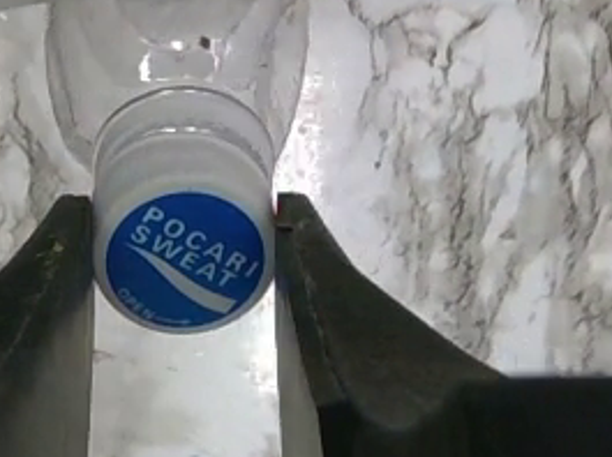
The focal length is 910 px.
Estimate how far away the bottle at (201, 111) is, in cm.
17.0
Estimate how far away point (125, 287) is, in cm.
10.3
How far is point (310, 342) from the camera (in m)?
0.090
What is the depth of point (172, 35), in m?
0.161
